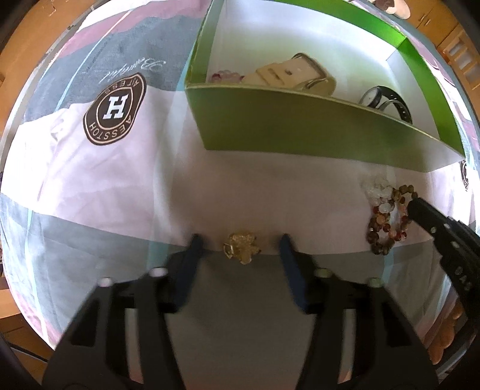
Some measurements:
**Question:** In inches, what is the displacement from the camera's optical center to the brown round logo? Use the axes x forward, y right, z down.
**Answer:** 5.3, -4.7, -3.0

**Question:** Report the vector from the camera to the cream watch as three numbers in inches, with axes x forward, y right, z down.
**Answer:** 3.3, 1.0, -2.5

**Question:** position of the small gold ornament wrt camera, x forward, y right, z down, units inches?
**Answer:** 4.5, 0.0, 1.4

